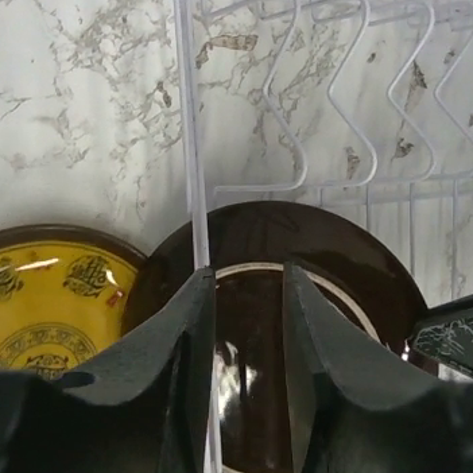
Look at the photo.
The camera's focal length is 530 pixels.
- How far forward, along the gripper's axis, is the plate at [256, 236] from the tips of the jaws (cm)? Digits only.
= 5.2
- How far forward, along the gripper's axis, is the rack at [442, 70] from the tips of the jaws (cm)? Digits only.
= 20.4
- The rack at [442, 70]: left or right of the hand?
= right
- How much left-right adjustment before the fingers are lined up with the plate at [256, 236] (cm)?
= right 0.3
